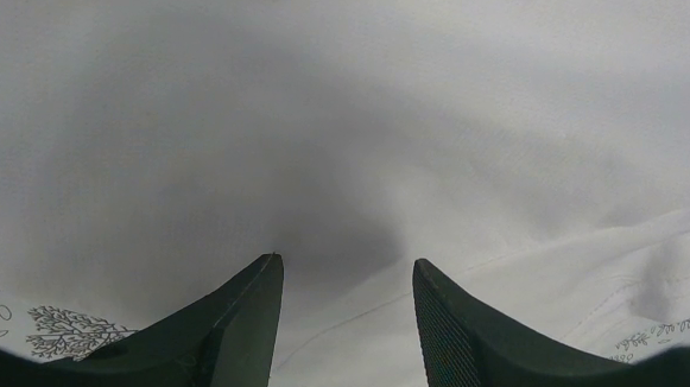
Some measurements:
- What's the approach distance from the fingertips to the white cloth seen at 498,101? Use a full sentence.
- To be level with the white cloth seen at 498,101, the gripper must still advance 2.9 cm.
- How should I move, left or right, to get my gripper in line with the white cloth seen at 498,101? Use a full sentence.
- Relative to the gripper, the white cloth seen at 498,101 is on the right.
